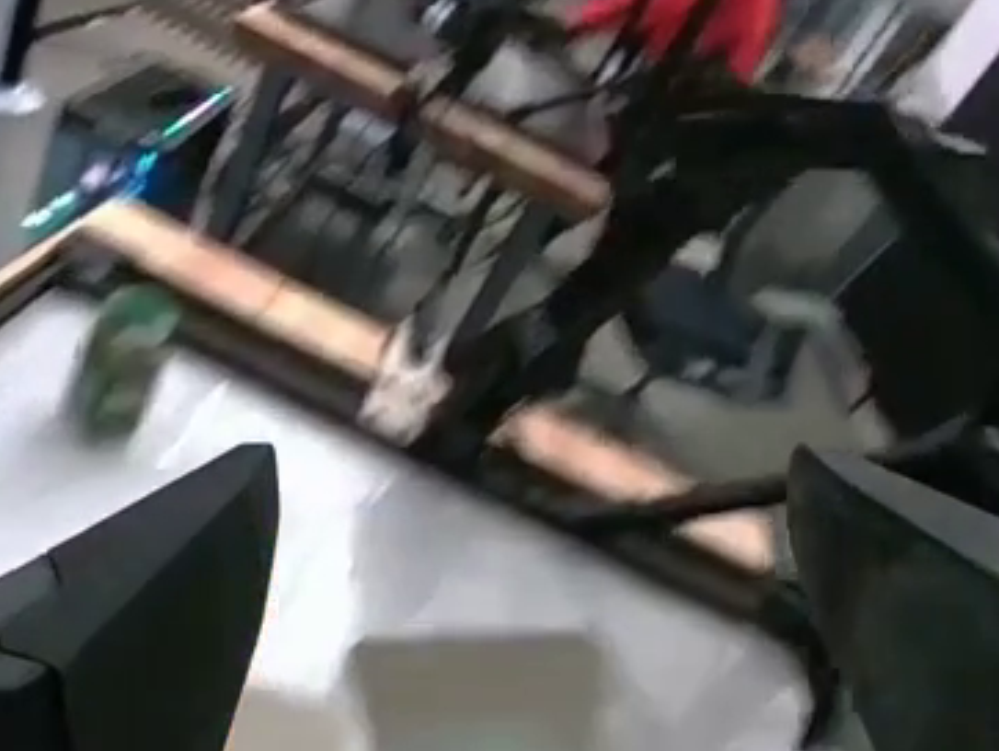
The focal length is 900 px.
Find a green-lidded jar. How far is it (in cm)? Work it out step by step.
Pixel: (128, 343)
Opposite edges: (90, 436), (151, 285)
Apparent size = √((151 − 90)² + (436 − 285)²) = 163 px
True size ≈ 11.4 cm
Distance from the camera = focal length × true size / apparent size = 900 × 11.4 / 163 = 62.9 cm
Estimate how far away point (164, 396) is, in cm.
70.1
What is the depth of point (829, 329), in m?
2.19
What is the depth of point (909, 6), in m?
4.48
